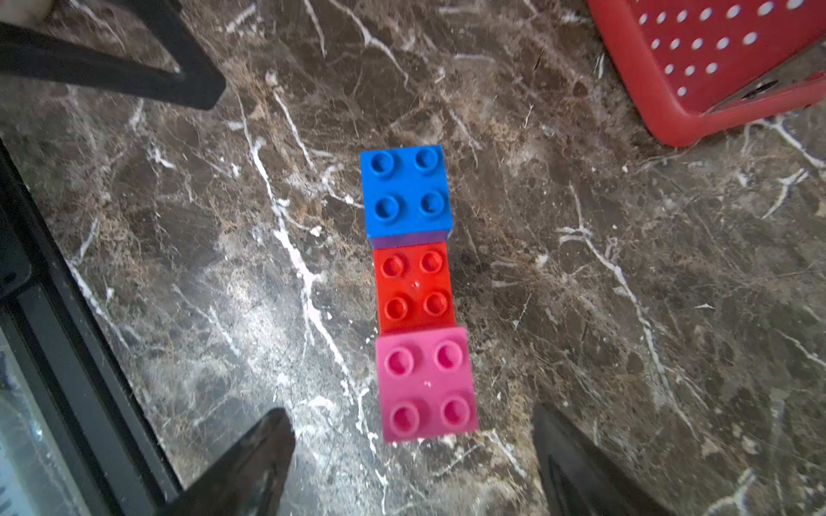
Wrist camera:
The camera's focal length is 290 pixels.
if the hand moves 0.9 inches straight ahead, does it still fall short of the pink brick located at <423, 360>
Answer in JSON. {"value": false}
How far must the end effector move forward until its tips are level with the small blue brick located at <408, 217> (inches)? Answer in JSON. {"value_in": 1.5}
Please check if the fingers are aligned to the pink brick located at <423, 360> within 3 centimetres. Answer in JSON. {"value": true}
